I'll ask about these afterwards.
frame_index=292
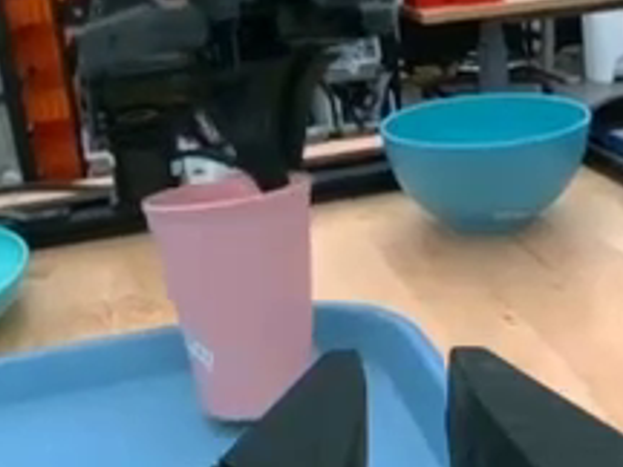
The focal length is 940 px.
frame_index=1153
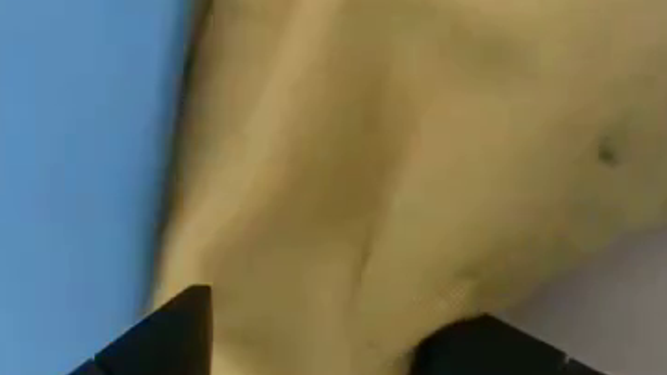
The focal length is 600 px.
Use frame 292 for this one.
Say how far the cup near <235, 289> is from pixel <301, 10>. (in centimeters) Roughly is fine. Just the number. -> 13
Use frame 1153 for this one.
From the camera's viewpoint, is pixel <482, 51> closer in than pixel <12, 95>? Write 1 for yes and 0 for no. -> 1
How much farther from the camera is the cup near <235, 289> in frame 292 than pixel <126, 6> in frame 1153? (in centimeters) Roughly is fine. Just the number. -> 30
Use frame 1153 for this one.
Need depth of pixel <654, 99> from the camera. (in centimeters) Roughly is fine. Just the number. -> 11
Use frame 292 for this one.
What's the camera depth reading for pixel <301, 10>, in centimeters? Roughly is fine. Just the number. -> 43
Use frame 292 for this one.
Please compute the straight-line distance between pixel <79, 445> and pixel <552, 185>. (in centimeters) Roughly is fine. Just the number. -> 37
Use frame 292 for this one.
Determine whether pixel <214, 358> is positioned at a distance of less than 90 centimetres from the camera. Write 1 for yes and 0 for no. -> 1
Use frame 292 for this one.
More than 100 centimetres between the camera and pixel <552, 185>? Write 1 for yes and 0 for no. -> 0
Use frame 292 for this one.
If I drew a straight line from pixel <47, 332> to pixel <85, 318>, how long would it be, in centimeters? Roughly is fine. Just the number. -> 3
